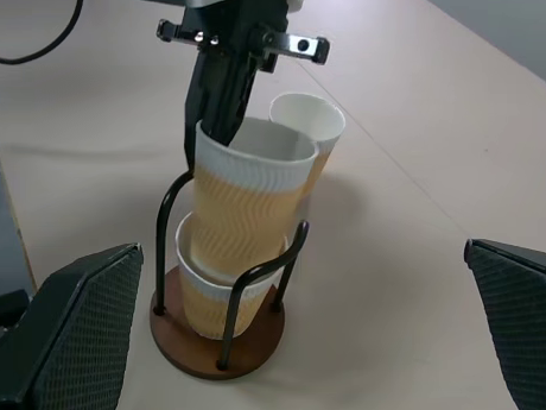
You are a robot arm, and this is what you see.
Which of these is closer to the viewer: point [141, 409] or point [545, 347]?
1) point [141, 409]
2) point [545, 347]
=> 2
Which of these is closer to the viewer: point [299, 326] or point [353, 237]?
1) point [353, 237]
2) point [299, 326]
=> 2
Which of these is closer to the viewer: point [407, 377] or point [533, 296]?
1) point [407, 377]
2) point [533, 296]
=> 2
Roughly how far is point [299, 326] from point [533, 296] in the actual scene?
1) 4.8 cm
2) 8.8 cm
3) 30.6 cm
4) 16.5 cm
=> 3
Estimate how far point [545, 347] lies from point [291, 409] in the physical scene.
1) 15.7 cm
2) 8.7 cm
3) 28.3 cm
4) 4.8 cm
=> 3
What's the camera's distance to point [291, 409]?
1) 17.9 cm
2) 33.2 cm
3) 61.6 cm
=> 2
